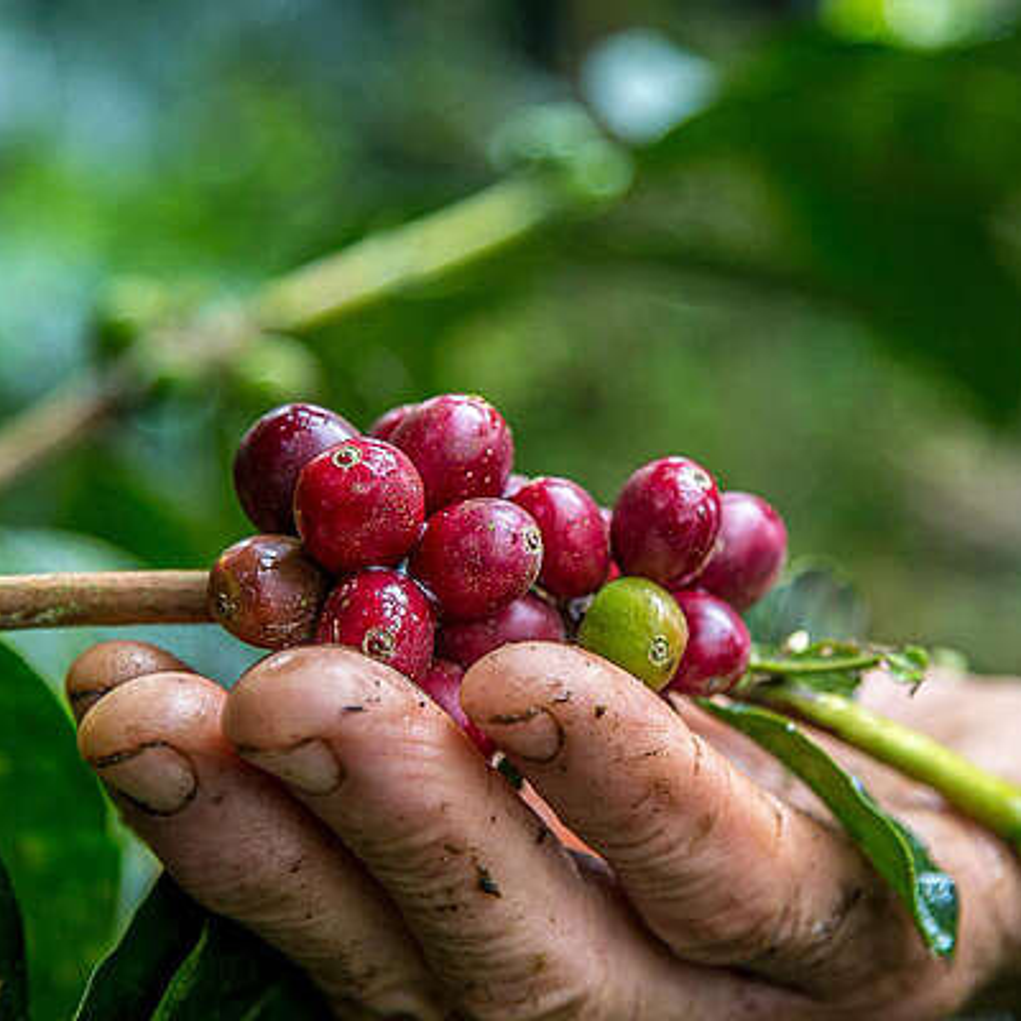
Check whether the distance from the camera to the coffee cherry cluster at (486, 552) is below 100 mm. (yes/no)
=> No.
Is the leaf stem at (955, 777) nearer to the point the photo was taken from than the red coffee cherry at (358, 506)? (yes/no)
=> No.
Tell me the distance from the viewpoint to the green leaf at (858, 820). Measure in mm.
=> About 216 mm.
